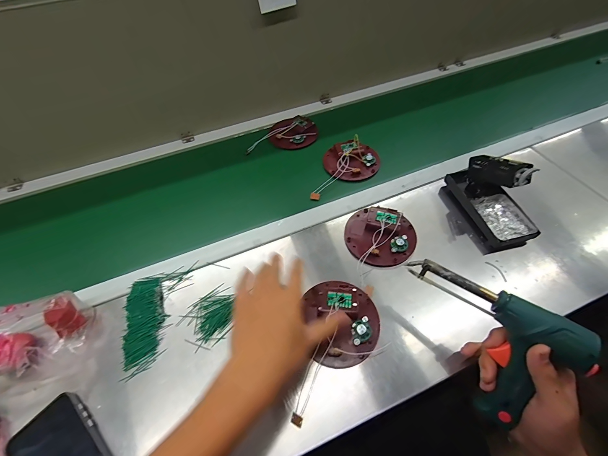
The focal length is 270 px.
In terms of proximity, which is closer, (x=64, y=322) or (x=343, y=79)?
(x=64, y=322)

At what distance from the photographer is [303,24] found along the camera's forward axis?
0.94m

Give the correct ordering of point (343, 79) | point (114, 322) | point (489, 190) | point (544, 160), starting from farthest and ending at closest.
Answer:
point (343, 79) > point (544, 160) > point (489, 190) > point (114, 322)

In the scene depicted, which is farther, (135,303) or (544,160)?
(544,160)

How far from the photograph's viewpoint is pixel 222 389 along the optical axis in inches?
10.31

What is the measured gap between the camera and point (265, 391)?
0.889 feet

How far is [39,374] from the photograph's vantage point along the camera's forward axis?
363mm

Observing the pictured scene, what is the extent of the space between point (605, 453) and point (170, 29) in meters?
1.99

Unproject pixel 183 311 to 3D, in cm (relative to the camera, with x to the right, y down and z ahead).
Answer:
(-19.0, 13.2, 43.1)

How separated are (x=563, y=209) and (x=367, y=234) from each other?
52.6 centimetres

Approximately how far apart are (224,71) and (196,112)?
22.1 centimetres

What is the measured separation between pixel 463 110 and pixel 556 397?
1.41 metres

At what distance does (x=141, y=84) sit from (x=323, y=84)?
764mm

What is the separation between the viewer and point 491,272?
439 millimetres

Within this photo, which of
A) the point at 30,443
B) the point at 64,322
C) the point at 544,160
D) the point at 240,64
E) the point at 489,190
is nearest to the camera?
the point at 30,443

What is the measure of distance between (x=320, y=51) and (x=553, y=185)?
0.83m

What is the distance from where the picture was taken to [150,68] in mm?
1140

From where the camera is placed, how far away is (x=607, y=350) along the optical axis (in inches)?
28.48

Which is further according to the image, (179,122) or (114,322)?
(179,122)

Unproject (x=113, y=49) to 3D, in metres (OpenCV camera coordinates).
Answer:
(-0.739, -0.692, 1.062)

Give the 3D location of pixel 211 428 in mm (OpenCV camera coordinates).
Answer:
(-85, 185, 252)

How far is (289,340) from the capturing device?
0.30 metres

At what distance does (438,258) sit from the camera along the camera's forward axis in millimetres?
477
